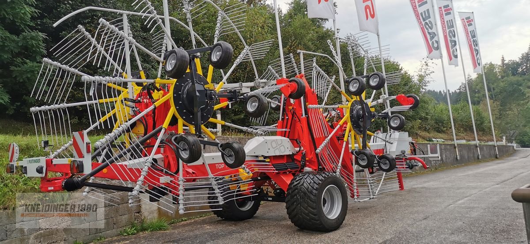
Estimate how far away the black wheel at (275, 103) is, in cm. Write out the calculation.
Edges: (275, 95), (275, 110)
Actual span ~ 32.5 cm
Apparent span = 110 - 95 = 15 px
Focal length ~ 400 px
Distance from the camera = focal length * actual span / apparent span = 400 * 32.5 / 15 = 866.7 cm
